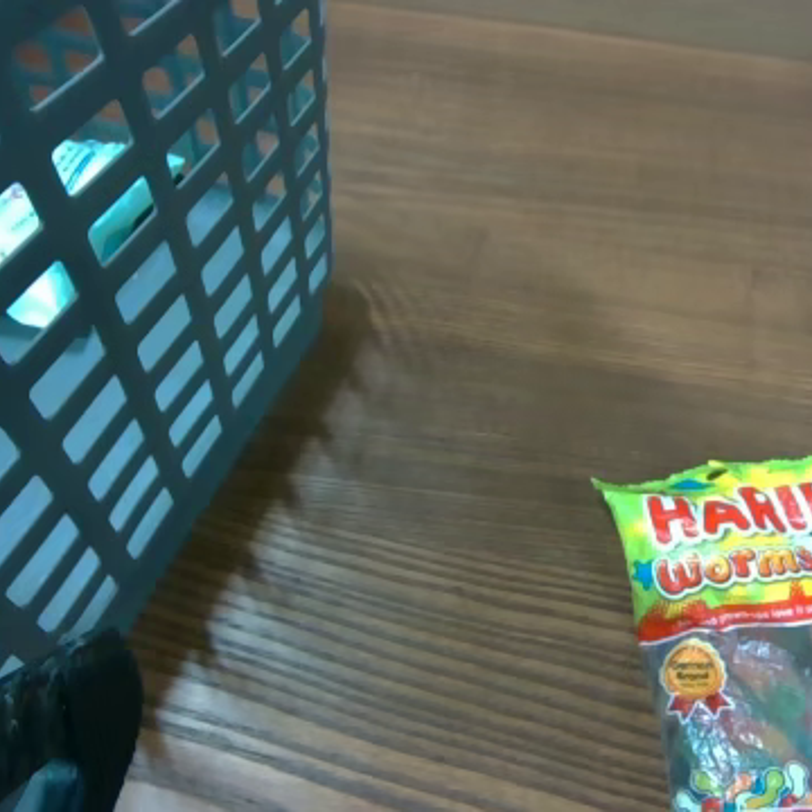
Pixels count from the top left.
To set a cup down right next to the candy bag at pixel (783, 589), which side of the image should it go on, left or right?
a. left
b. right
b
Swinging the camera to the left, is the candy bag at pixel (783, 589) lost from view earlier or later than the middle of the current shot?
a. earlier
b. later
a
